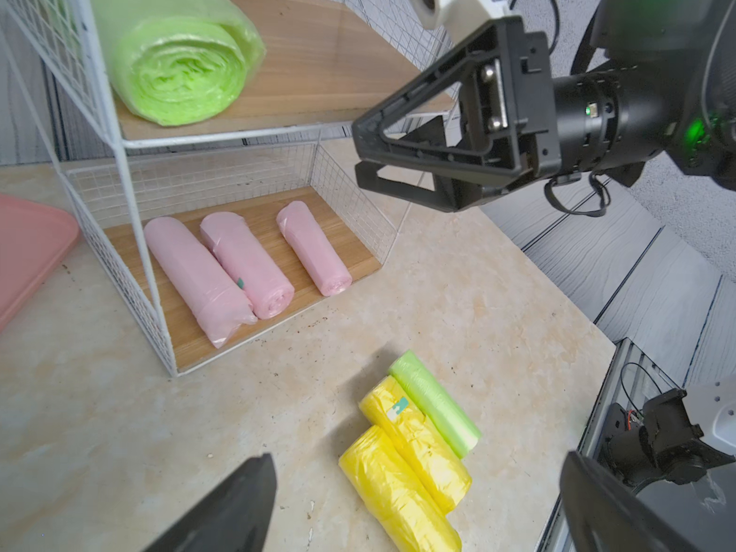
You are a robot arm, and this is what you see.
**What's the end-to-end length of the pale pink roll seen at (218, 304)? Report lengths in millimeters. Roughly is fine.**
close to 144 mm

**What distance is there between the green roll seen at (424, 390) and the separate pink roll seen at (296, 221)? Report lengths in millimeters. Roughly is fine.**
Close to 259 mm.

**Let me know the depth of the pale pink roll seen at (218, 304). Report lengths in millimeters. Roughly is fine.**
The pale pink roll seen at (218, 304) sits about 310 mm away.

